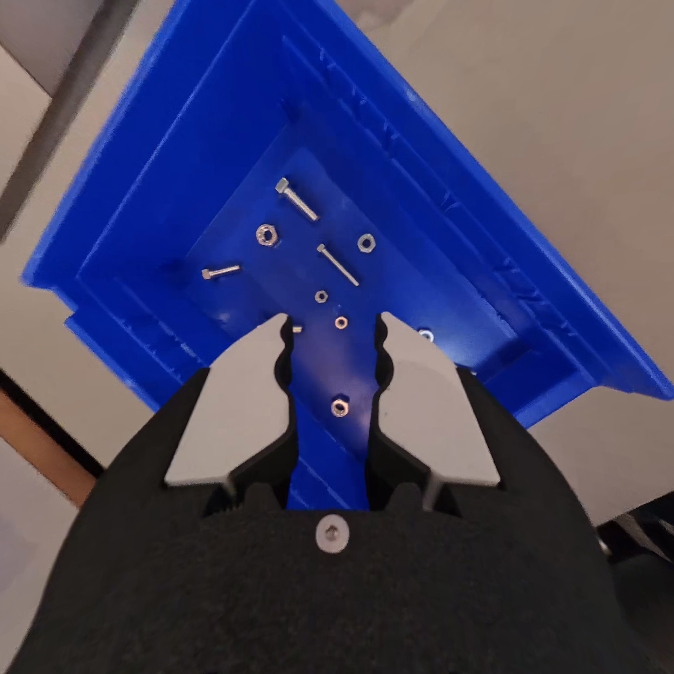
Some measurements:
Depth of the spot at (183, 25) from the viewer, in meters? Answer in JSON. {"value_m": 0.128}
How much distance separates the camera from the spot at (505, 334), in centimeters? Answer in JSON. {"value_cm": 22.7}
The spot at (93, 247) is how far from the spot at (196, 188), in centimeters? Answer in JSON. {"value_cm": 7.8}
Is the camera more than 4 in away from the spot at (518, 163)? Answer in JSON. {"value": true}
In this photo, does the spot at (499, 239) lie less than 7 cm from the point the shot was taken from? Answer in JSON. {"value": false}
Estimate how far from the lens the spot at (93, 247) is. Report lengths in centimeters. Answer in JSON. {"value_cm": 18.3}
